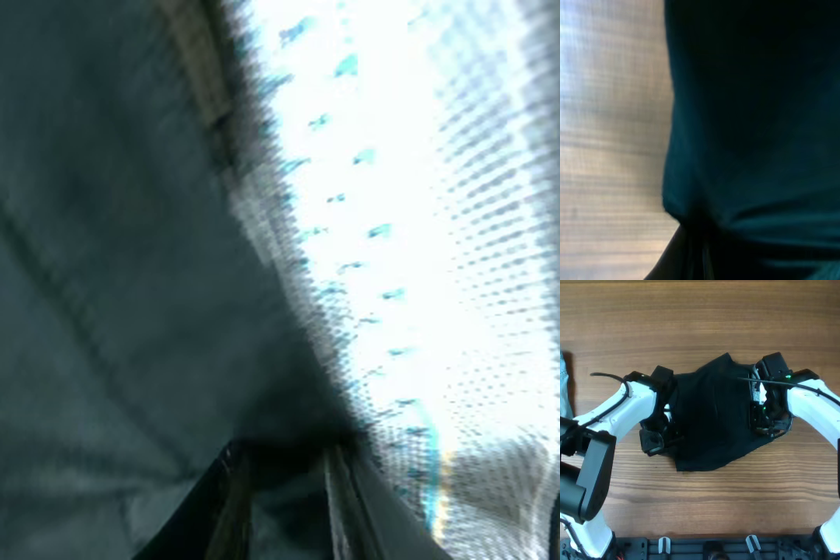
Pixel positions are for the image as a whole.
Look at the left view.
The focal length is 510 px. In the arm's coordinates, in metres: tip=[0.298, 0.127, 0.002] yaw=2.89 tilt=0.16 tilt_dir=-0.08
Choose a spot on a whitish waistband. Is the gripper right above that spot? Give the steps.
Whitish waistband: pixel (434, 234)
Spot straight below the gripper: (311, 423)
Offset right in the image ~ 0.021 m
Offset up in the image ~ 0.043 m
Image right, in the arm's axes = (cos(yaw), sin(yaw)) = (cos(2.89), sin(2.89)) = (-0.969, 0.249)
Image up, in the arm's axes = (-sin(yaw), cos(yaw)) = (-0.249, -0.969)
Move = offset right * image right + offset up * image up = 0.021 * (-0.969, 0.249) + 0.043 * (-0.249, -0.969) = (-0.031, -0.036) m
Goal = tip + move = (0.298, 0.127) + (-0.031, -0.036) = (0.267, 0.091) m
Length of the move = sqrt((-0.031)**2 + (-0.036)**2) = 0.048 m
Lined up (within 0.02 m)? 0.048 >= 0.02, so no
